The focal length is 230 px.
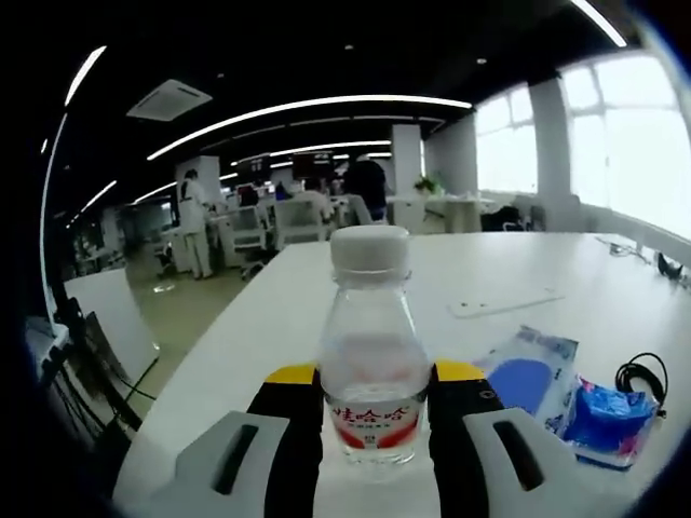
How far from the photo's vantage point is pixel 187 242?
8.118ft

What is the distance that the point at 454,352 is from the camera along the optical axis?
27.7cm

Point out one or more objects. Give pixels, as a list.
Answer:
- water bottle (370, 356)

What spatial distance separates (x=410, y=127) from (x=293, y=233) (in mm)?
4538

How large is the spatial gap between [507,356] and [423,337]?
127 millimetres

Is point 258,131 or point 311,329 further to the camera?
point 258,131

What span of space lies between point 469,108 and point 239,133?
5088 millimetres

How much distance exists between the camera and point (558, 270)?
0.486m

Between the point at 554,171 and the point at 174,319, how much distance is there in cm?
467.7

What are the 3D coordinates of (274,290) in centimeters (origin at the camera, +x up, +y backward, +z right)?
(-5.9, -49.3, -21.2)

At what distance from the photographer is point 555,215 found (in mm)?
2105

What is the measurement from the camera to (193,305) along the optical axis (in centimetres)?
196.6

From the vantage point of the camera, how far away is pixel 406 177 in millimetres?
5348

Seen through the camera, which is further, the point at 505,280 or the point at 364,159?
the point at 364,159

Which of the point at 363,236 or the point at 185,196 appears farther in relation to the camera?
the point at 185,196

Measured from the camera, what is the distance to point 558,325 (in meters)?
0.280

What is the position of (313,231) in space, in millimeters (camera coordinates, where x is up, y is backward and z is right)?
(358, -2384, -575)

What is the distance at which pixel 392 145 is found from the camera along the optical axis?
17.038ft
